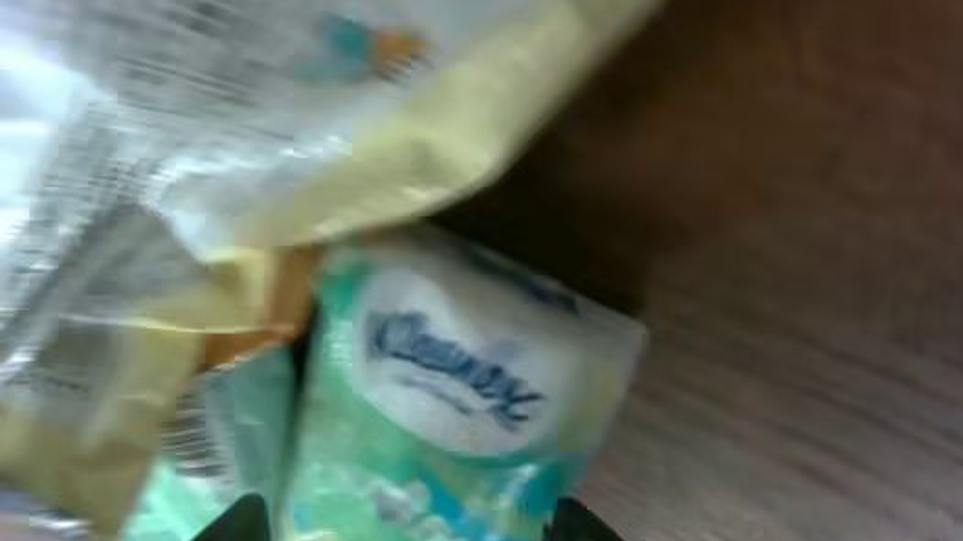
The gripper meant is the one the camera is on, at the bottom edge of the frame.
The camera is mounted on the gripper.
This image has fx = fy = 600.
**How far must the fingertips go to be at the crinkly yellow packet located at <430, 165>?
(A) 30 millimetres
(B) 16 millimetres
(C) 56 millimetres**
C

